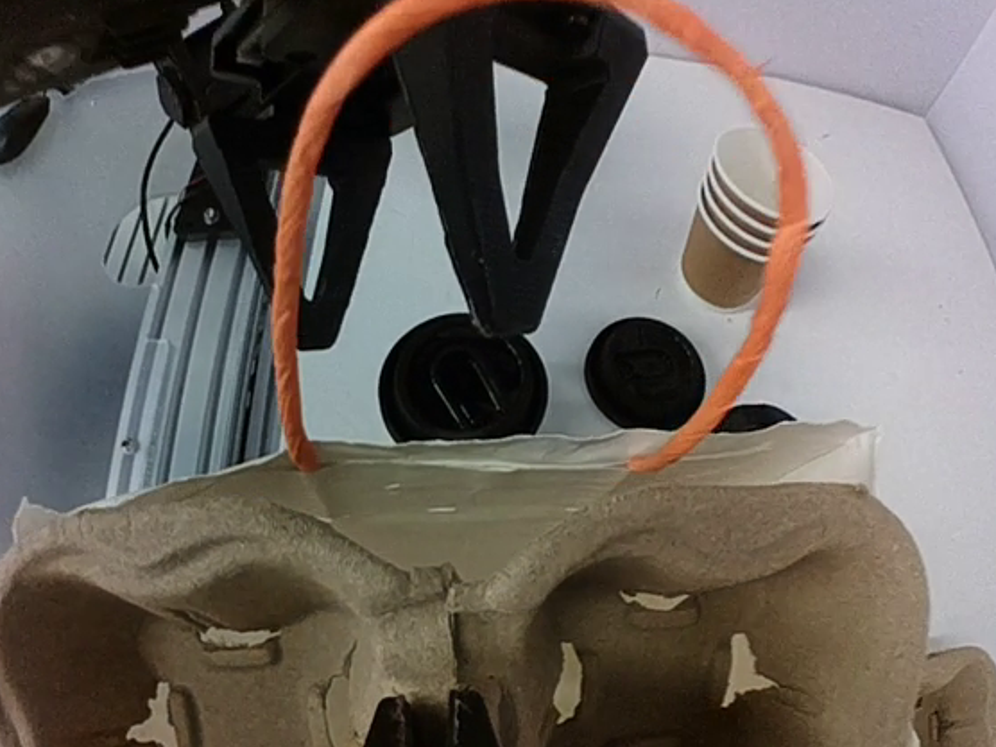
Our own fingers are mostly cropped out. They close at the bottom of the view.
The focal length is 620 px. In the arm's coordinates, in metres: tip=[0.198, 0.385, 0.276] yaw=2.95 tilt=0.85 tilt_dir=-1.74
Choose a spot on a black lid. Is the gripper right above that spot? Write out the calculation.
Black lid: at (642, 366)
Going straight down, the gripper lands at: (433, 725)
Gap right in the image: about 0.141 m
Gap up in the image: about 0.196 m
Image right, in the arm's axes = (cos(yaw), sin(yaw)) = (cos(2.95), sin(2.95)) = (-0.982, 0.190)
Image up, in the arm's axes = (-sin(yaw), cos(yaw)) = (-0.190, -0.982)
Move = gap right * image right + gap up * image up = 0.141 * (-0.982, 0.190) + 0.196 * (-0.190, -0.982) = (-0.176, -0.166) m
New position = tip + move = (0.198, 0.385) + (-0.176, -0.166) = (0.022, 0.219) m
Length of the move = sqrt((-0.176)^2 + (-0.166)^2) = 0.242 m
Lined up (within 0.02 m)? 0.242 >= 0.02, so no
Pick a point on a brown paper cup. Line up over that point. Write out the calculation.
Brown paper cup: at (722, 276)
Going straight down, the gripper lands at: (433, 725)
Gap right in the image: about 0.202 m
Gap up in the image: about 0.250 m
Image right, in the arm's axes = (cos(yaw), sin(yaw)) = (cos(2.95), sin(2.95)) = (-0.982, 0.190)
Image up, in the arm's axes = (-sin(yaw), cos(yaw)) = (-0.190, -0.982)
Move = gap right * image right + gap up * image up = 0.202 * (-0.982, 0.190) + 0.250 * (-0.190, -0.982) = (-0.246, -0.207) m
New position = tip + move = (0.198, 0.385) + (-0.246, -0.207) = (-0.048, 0.178) m
Length of the move = sqrt((-0.246)^2 + (-0.207)^2) = 0.322 m
Lined up already (within 0.02 m)? 0.322 >= 0.02, so no
